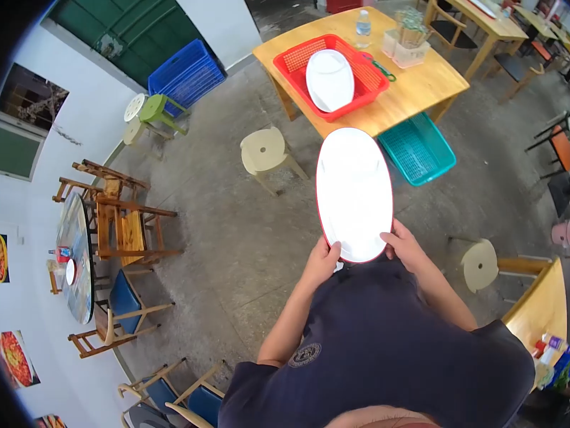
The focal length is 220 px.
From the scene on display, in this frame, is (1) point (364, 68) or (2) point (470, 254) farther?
(2) point (470, 254)

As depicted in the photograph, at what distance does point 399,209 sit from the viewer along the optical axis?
1.393m

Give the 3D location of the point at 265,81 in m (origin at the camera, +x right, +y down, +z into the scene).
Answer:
(-0.210, -1.207, 1.757)

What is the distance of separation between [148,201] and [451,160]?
7.853 ft

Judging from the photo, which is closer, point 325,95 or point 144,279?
point 325,95

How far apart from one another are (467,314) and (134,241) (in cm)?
183.7

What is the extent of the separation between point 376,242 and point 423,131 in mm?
815

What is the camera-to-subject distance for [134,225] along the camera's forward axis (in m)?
1.391

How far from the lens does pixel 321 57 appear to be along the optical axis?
0.745 metres

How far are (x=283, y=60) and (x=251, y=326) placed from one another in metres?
1.701

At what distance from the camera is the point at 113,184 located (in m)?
1.517

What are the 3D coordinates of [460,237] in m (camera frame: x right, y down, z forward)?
(1.266, 0.158, 1.222)

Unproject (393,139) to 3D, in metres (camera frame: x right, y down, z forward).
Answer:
(0.531, -0.383, 0.962)

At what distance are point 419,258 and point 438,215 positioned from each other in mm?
1175

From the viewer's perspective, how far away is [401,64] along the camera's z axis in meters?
0.702

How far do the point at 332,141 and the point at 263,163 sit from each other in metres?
0.660

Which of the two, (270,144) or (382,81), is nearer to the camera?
(382,81)

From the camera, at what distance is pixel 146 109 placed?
146.4cm

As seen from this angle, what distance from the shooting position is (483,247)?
781 mm

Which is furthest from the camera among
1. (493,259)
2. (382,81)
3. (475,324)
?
(493,259)

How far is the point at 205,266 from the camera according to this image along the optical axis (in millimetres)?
1605

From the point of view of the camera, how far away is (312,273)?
17.39 inches

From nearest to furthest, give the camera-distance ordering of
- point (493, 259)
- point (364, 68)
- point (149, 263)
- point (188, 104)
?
1. point (364, 68)
2. point (493, 259)
3. point (149, 263)
4. point (188, 104)
